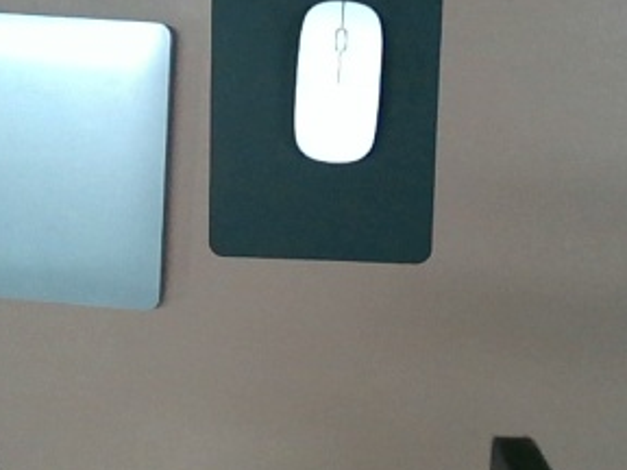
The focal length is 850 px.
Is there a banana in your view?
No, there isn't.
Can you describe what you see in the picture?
I see a white computer mouse on a dark mouse pad, next to a flat silver object with rounded corners that looks like a closed laptop, all on a brownish surface.
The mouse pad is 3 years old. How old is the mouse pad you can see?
The mouse pad is 3 years old.
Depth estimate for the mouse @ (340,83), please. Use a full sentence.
The distance between the lens and the mouse @ (340,83) is 0.594 meters.
